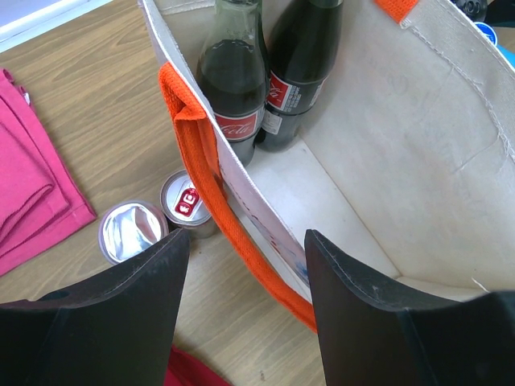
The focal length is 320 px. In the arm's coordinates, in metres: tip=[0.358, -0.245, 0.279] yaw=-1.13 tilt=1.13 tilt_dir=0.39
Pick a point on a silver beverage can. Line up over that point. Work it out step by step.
Silver beverage can: at (133, 225)
Where the gripper would land: (231, 262)
Gap right in the image ≈ -0.083 m
Gap up in the image ≈ 0.021 m
Image right, in the arm's axes = (cos(yaw), sin(yaw)) = (cos(-1.13), sin(-1.13)) = (0.427, -0.904)
Image up, in the arm's axes = (-sin(yaw), cos(yaw)) = (0.904, 0.427)
Move = gap right × image right + gap up × image up = -0.083 × (0.427, -0.904) + 0.021 × (0.904, 0.427) = (-0.016, 0.084) m
Goal = tip + move = (0.358, -0.245) + (-0.016, 0.084) = (0.342, -0.161) m
Distance to move = √((-0.016)² + 0.084²) = 0.086 m
Lined up already (within 0.02 m)? 0.086 ≥ 0.02, so no
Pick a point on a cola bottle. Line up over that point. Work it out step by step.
Cola bottle: at (231, 76)
Where the gripper would land: (231, 262)
Gap right in the image ≈ -0.009 m
Gap up in the image ≈ 0.117 m
Image right, in the arm's axes = (cos(yaw), sin(yaw)) = (cos(-1.13), sin(-1.13)) = (0.427, -0.904)
Image up, in the arm's axes = (-sin(yaw), cos(yaw)) = (0.904, 0.427)
Move = gap right × image right + gap up × image up = -0.009 × (0.427, -0.904) + 0.117 × (0.904, 0.427) = (0.102, 0.058) m
Goal = tip + move = (0.358, -0.245) + (0.102, 0.058) = (0.460, -0.187) m
Distance to move = √(0.102² + 0.058²) = 0.117 m
Lined up already (within 0.02 m)? 0.117 ≥ 0.02, so no
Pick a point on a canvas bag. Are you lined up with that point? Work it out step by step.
Canvas bag: at (397, 168)
Where the gripper would land: (231, 262)
Gap right in the image ≈ 0.163 m
Gap up in the image ≈ 0.089 m
Image right, in the arm's axes = (cos(yaw), sin(yaw)) = (cos(-1.13), sin(-1.13)) = (0.427, -0.904)
Image up, in the arm's axes = (-sin(yaw), cos(yaw)) = (0.904, 0.427)
Move = gap right × image right + gap up × image up = 0.163 × (0.427, -0.904) + 0.089 × (0.904, 0.427) = (0.150, -0.109) m
Goal = tip + move = (0.358, -0.245) + (0.150, -0.109) = (0.508, -0.354) m
Distance to move = √(0.150² + (-0.109)²) = 0.185 m
Lined up (within 0.02 m)? 0.185 ≥ 0.02, so no
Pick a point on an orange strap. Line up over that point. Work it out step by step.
Orange strap: at (194, 129)
Where the gripper would land: (231, 262)
Gap right in the image ≈ -0.031 m
Gap up in the image ≈ 0.071 m
Image right, in the arm's axes = (cos(yaw), sin(yaw)) = (cos(-1.13), sin(-1.13)) = (0.427, -0.904)
Image up, in the arm's axes = (-sin(yaw), cos(yaw)) = (0.904, 0.427)
Move = gap right × image right + gap up × image up = -0.031 × (0.427, -0.904) + 0.071 × (0.904, 0.427) = (0.051, 0.058) m
Goal = tip + move = (0.358, -0.245) + (0.051, 0.058) = (0.409, -0.187) m
Distance to move = √(0.051² + 0.058²) = 0.077 m
Lined up already (within 0.02 m)? 0.077 ≥ 0.02, so no
